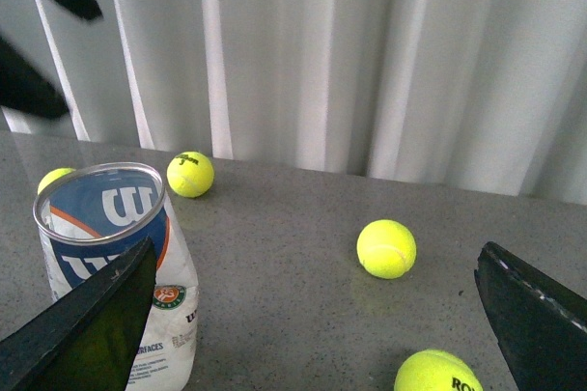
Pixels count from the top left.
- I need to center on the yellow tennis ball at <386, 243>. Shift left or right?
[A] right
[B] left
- [A] right
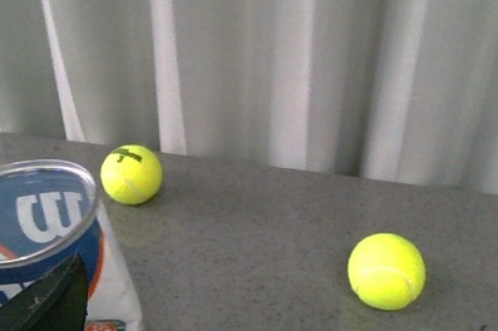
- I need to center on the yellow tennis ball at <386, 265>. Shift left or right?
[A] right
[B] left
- [A] right
